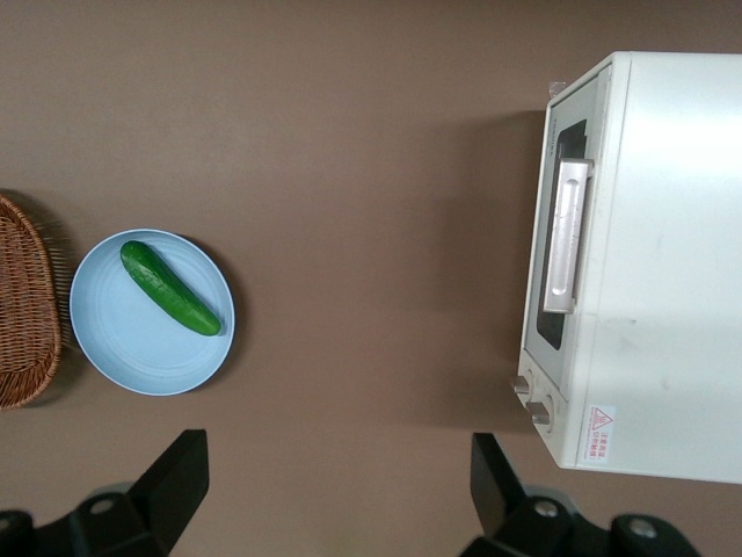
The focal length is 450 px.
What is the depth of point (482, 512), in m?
0.120
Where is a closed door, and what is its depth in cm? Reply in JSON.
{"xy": [545, 337], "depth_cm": 46.3}
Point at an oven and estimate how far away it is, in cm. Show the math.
Position in the image: (661, 267)
Endpoints: (627, 52), (627, 472)
Apparent size = 472 - 52 = 420 px
Real size ≈ 35.4 cm
Depth = focal length · real size / apparent size = 450 · 35.4 / 420 = 37.9 cm
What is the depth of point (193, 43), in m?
0.556
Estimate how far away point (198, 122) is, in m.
0.570
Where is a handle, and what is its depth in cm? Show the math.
Position in the image: (565, 237)
Endpoints: (556, 312), (575, 160)
Apparent size = √((575 - 556)² + (312 - 160)²) = 153 px
Real size ≈ 13.2 cm
Depth = focal length · real size / apparent size = 450 · 13.2 / 153 = 38.8 cm
